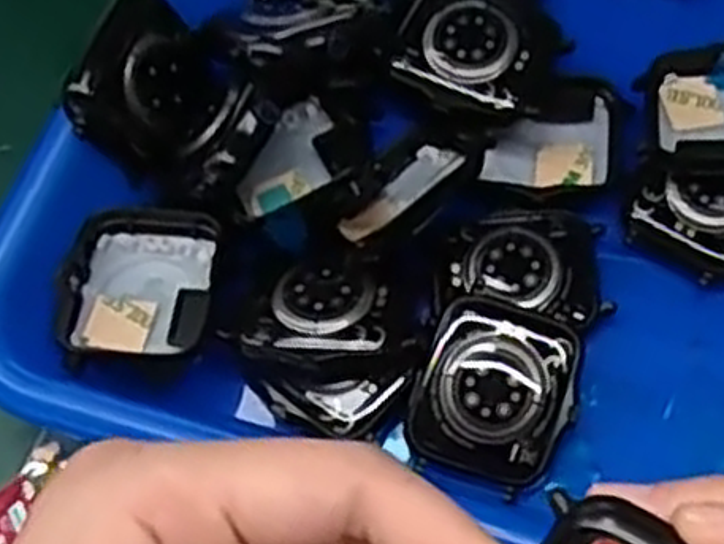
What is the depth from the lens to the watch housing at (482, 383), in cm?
26.7
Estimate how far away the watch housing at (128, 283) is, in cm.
27.3
